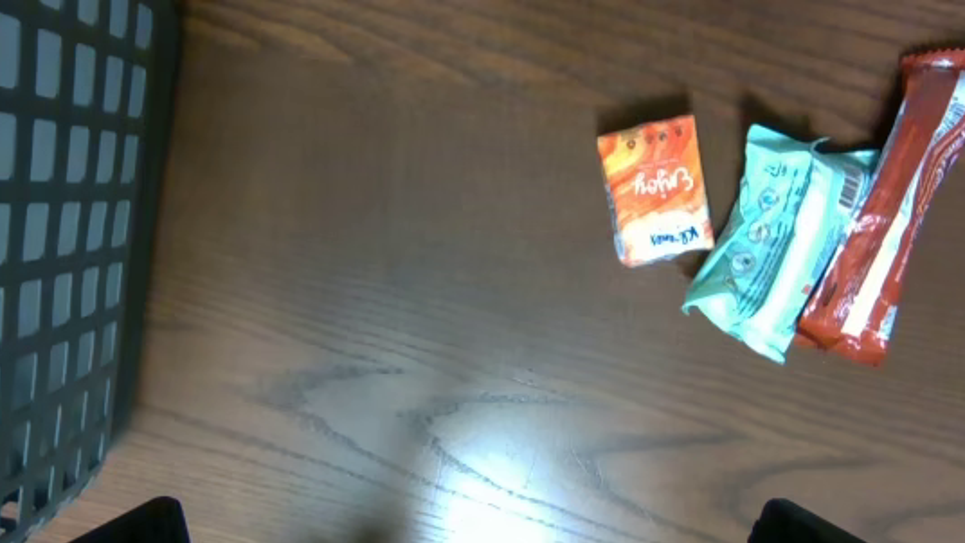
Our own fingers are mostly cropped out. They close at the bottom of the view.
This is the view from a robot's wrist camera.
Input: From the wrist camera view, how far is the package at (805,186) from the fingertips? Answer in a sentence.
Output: Right now, the package at (805,186) is 12.3 in from the gripper tips.
